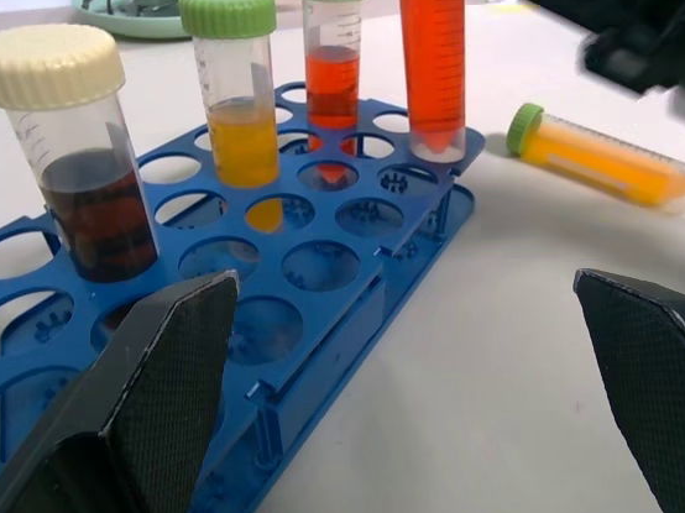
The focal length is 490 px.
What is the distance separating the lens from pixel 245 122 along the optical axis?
0.20 metres

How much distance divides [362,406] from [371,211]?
82mm

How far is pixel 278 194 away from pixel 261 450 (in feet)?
0.35

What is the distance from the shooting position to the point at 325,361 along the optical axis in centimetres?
16.1

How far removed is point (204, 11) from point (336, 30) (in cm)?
8.2

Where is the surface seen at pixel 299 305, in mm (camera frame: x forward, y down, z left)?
(159, 16, 14)

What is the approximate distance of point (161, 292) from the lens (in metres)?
0.08

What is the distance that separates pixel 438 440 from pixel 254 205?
4.65 inches

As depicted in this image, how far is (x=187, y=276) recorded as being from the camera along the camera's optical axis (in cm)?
18.3

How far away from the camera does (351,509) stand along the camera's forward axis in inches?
6.06

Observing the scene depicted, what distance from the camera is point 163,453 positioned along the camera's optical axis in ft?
0.22

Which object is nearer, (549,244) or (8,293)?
(8,293)

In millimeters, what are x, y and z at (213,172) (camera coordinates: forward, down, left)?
(225, -38, 59)

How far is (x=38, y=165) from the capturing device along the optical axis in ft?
0.45

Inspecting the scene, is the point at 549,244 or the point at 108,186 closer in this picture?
the point at 108,186

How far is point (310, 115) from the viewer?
265mm

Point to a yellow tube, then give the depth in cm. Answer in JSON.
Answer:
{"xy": [602, 156], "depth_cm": 29.6}

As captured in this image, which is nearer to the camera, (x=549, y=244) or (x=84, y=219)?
(x=84, y=219)
